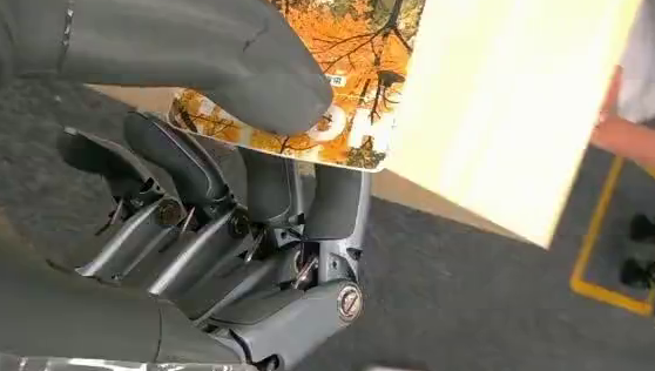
distance camera pixel (492, 311)
I need it in feet. Reply in plain English.
=> Pixel (492, 311) sits about 4.8 feet away.
How much distance separates the camera from pixel (488, 59), in feet? Reply in plain English.
=> About 1.3 feet from the camera.
Which of pixel (412, 241) and pixel (609, 19) is at the greater distance from the camera? Reply in plain English.
=> That's pixel (412, 241).
Camera distance of pixel (573, 29), in feet? Reply in plain English.
=> 1.5 feet from the camera.
What's the distance from my viewpoint to pixel (392, 249), in feet? Reply in plain English.
=> About 4.0 feet.
How far back from the lens is pixel (453, 283), in feet? Reply in plain English.
=> Maybe 4.4 feet.
